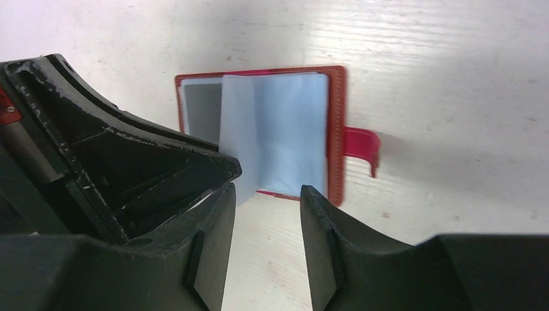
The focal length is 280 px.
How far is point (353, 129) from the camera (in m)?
0.199
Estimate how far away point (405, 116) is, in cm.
18.1
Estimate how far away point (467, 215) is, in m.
0.178
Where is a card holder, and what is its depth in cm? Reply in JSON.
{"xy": [267, 87], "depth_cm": 22.0}
